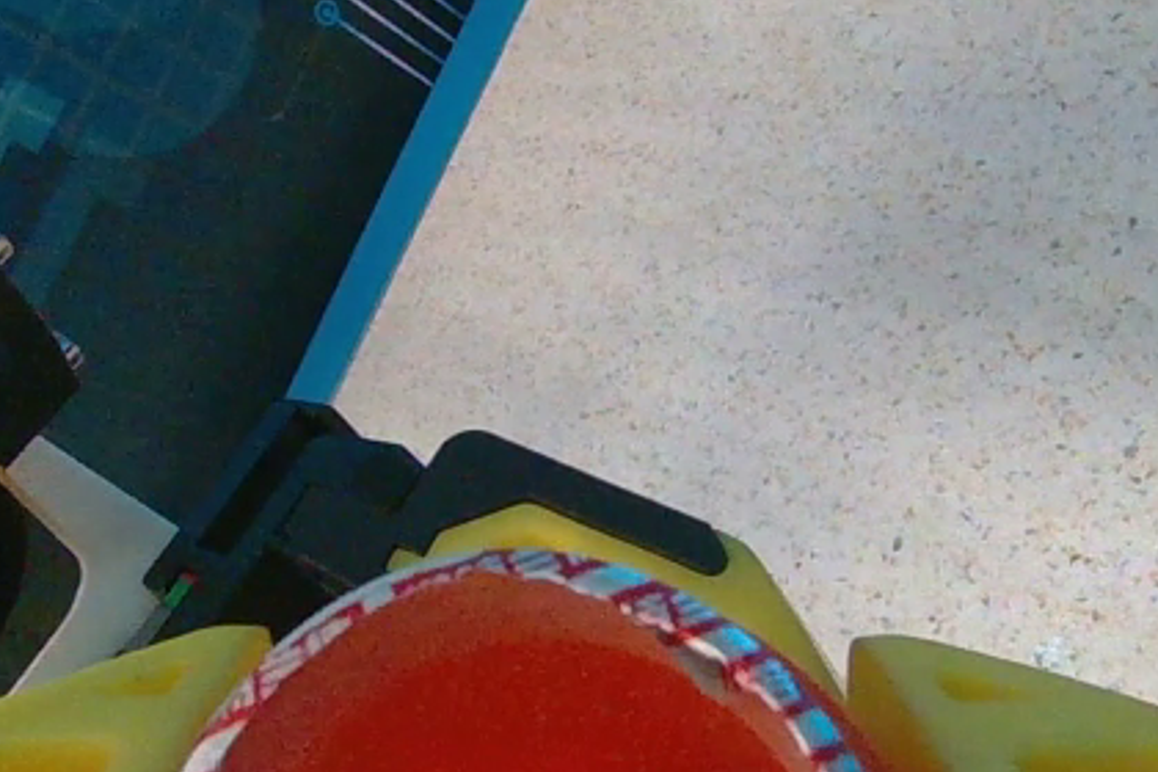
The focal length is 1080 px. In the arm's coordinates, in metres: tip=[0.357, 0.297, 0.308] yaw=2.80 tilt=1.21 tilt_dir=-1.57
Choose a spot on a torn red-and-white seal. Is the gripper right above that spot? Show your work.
Torn red-and-white seal: at (767, 676)
Going straight down, the gripper lands at: (565, 687)
Gap right in the image ≈ 0.030 m
Gap up in the image ≈ -0.009 m
Image right, in the arm's axes = (cos(yaw), sin(yaw)) = (cos(2.80), sin(2.80)) = (-0.942, 0.335)
Image up, in the arm's axes = (-sin(yaw), cos(yaw)) = (-0.335, -0.942)
Move = gap right × image right + gap up × image up = 0.030 × (-0.942, 0.335) + (-0.009) × (-0.335, -0.942) = (-0.025, 0.019) m
Goal = tip + move = (0.357, 0.297) + (-0.025, 0.019) = (0.332, 0.316) m
Length of the move = √((-0.025)² + 0.019²) = 0.031 m
Lined up (within 0.02 m)? 0.031 ≥ 0.02, so no
